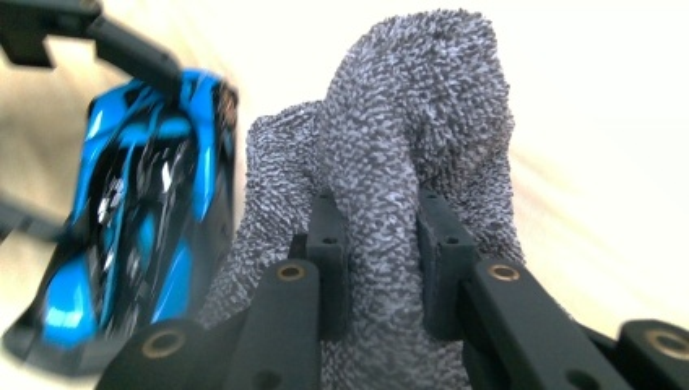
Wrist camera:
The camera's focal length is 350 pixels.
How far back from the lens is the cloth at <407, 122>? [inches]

3.1 inches

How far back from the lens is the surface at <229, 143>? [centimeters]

17.5 centimeters

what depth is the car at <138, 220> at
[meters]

0.137 meters

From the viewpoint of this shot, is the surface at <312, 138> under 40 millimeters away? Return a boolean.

false

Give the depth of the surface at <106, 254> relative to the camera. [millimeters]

132 millimeters

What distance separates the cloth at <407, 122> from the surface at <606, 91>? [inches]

6.6 inches

